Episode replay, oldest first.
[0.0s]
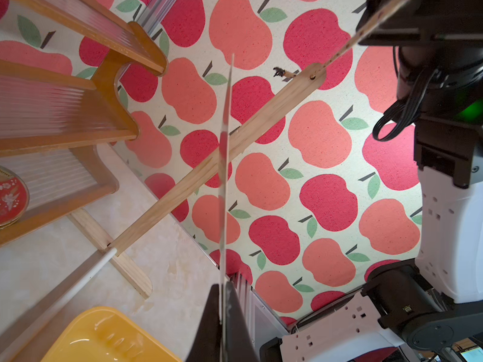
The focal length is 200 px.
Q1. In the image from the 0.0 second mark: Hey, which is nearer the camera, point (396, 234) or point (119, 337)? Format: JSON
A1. {"value": "point (119, 337)"}

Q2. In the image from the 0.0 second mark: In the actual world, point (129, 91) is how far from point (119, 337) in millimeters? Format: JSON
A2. {"value_mm": 593}

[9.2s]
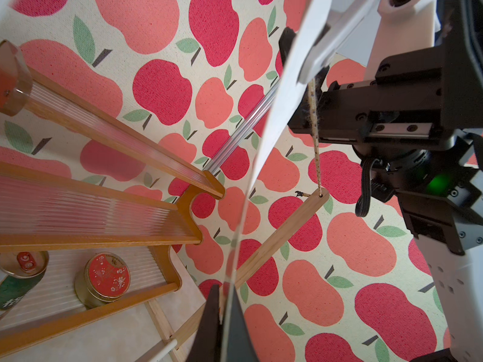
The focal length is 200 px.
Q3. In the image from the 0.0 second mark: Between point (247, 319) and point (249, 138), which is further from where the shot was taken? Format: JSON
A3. {"value": "point (247, 319)"}

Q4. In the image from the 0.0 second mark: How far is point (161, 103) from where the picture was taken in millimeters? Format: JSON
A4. {"value_mm": 596}

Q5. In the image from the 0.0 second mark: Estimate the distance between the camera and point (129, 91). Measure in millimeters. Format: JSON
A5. {"value_mm": 591}

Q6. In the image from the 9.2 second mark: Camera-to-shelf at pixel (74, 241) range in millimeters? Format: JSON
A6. {"value_mm": 252}

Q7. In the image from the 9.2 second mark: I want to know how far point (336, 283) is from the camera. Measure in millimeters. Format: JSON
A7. {"value_mm": 657}

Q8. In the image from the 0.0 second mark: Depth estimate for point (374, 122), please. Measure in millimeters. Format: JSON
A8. {"value_mm": 575}

